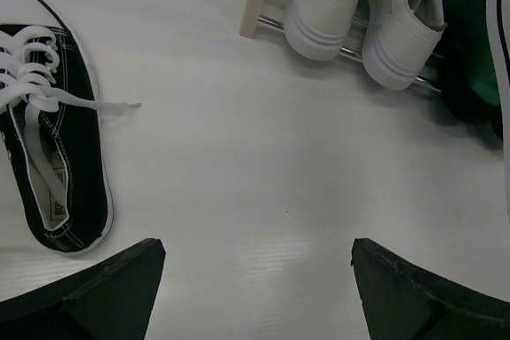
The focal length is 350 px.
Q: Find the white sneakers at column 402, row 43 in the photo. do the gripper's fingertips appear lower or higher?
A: The gripper's fingertips are lower in the photo.
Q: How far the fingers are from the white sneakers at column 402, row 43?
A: Something like 32.1 cm.
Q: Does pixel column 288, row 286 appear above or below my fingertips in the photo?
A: In the photo, pixel column 288, row 286 is below the fingertips.
